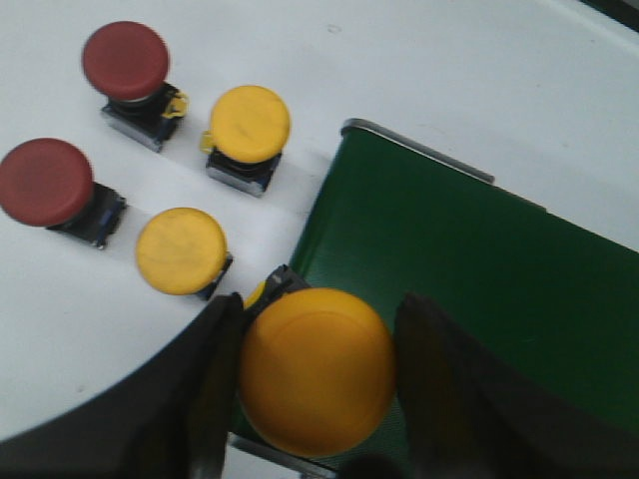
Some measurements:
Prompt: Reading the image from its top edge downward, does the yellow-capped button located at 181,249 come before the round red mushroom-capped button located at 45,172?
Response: no

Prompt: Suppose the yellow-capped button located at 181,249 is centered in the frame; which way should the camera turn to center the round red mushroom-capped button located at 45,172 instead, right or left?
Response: left

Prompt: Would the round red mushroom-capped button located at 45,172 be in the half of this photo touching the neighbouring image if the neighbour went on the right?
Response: no

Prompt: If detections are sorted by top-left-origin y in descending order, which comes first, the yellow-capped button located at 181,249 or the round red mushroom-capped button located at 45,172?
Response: the yellow-capped button

